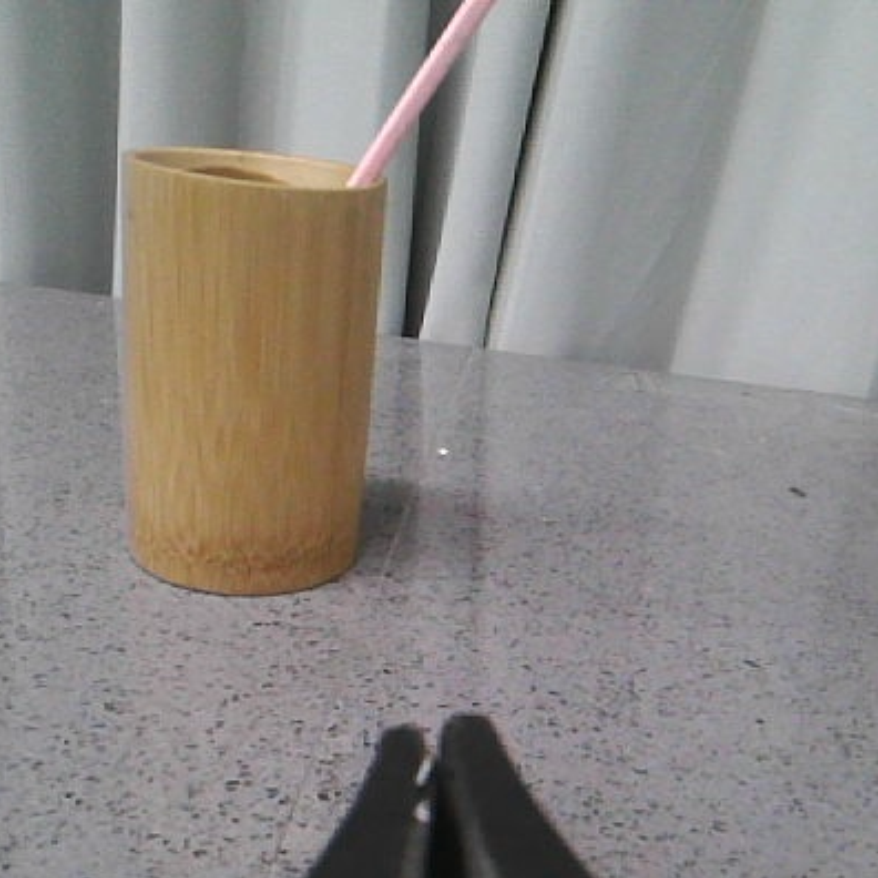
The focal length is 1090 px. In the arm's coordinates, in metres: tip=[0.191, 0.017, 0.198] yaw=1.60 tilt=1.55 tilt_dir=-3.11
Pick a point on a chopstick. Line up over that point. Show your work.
Chopstick: pixel (417, 94)
Spot straight below the gripper: below the picture
Offset right in the picture ≈ -0.011 m
Offset up in the picture ≈ 0.258 m
Picture right, in the arm's axes = (cos(yaw), sin(yaw)) = (cos(1.60), sin(1.60)) = (-0.029, 1.000)
Picture up, in the arm's axes = (-sin(yaw), cos(yaw)) = (-1.000, -0.029)
Move = offset right × picture right + offset up × picture up = -0.011 × (-0.029, 1.000) + 0.258 × (-1.000, -0.029) = (-0.258, -0.018) m
New position = tip + move = (0.191, 0.017) + (-0.258, -0.018) = (-0.067, -0.001) m
Distance to move = √((-0.258)² + (-0.018)²) = 0.259 m
Already lined up (within 0.02 m)? 0.259 ≥ 0.02, so no
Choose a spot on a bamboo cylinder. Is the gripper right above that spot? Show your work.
Bamboo cylinder: pixel (256, 364)
Spot straight below the gripper: below the picture
Offset right in the picture ≈ -0.054 m
Offset up in the picture ≈ 0.211 m
Picture right, in the arm's axes = (cos(yaw), sin(yaw)) = (cos(1.60), sin(1.60)) = (-0.029, 1.000)
Picture up, in the arm's axes = (-sin(yaw), cos(yaw)) = (-1.000, -0.029)
Move = offset right × picture right + offset up × picture up = -0.054 × (-0.029, 1.000) + 0.211 × (-1.000, -0.029) = (-0.209, -0.060) m
New position = tip + move = (0.191, 0.017) + (-0.209, -0.060) = (-0.018, -0.043) m
Distance to move = √((-0.209)² + (-0.060)²) = 0.217 m
Lined up (within 0.02 m)? 0.217 ≥ 0.02, so no
